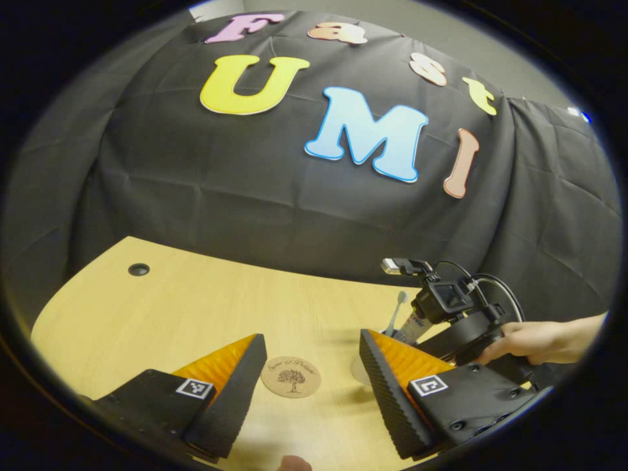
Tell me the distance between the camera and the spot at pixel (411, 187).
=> 72.0 centimeters
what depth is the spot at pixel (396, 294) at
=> 66.3 centimeters
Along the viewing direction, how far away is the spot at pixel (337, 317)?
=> 47.9 centimeters
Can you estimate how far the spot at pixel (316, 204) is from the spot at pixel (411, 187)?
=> 37.5 centimeters
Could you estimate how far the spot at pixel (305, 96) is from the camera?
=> 56.0 centimeters
